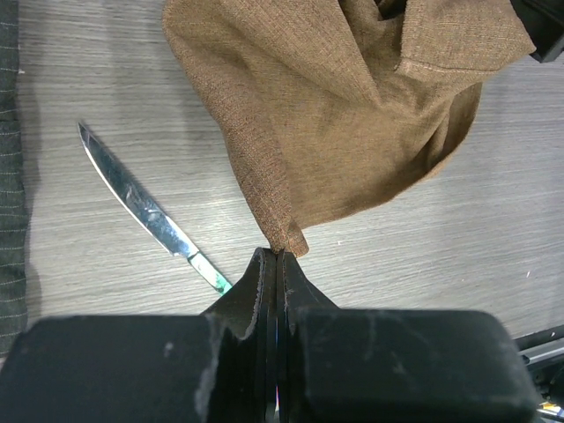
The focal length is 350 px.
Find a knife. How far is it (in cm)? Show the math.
Pixel: (150, 211)
Opposite edges: (137, 221), (157, 203)
Span in pixels = √((157 − 137)² + (221 − 203)²) = 27 px
Actual span ≈ 1.9 cm
Depth = focal length × actual span / span in pixels = 350 × 1.9 / 27 = 24.6 cm
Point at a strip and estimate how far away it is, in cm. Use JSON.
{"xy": [9, 176], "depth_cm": 20.2}
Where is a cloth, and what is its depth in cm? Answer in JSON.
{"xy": [352, 115], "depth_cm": 26.9}
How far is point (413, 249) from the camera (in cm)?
35.6
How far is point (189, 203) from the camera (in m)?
0.265
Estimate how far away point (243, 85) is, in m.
0.187
